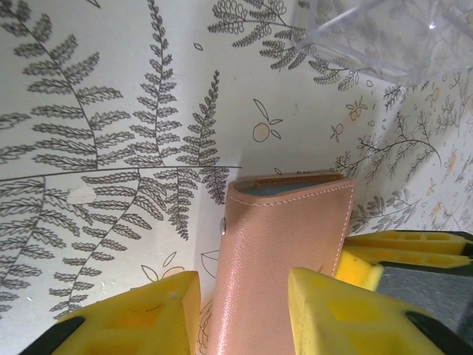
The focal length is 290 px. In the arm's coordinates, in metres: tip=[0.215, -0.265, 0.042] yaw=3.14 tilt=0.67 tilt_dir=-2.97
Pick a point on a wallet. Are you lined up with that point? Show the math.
Wallet: pixel (286, 221)
Going straight down, the gripper lands at: (199, 245)
Error right in the picture: about 0.027 m
Error up in the picture: about 0.010 m
Picture right, in the arm's axes = (cos(yaw), sin(yaw)) = (cos(3.14), sin(3.14)) = (-1.000, 0.002)
Picture up, in the arm's axes = (-sin(yaw), cos(yaw)) = (-0.002, -1.000)
Move = error right * picture right + error up * picture up = 0.027 * (-1.000, 0.002) + 0.010 * (-0.002, -1.000) = (-0.027, -0.010) m
New position = tip + move = (0.215, -0.265) + (-0.027, -0.010) = (0.188, -0.275) m
Distance to move = sqrt((-0.027)^2 + (-0.010)^2) = 0.029 m
Lined up (within 0.02 m)? 0.029 >= 0.02, so no
